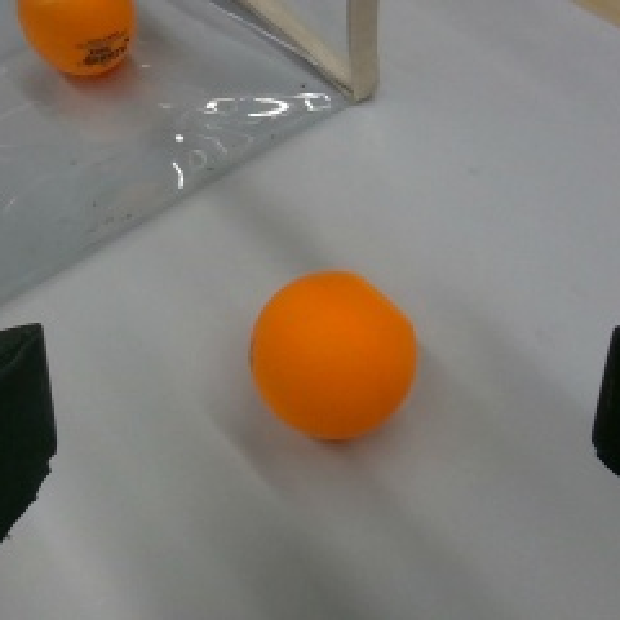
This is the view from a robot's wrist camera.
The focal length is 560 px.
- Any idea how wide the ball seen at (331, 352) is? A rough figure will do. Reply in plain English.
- The ball seen at (331, 352): about 4cm.
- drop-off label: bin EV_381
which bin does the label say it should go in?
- bin EV_381
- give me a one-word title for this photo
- grasping
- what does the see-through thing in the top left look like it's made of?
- it looks like clear, shiny plastic.
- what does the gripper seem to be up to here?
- picking up a ball
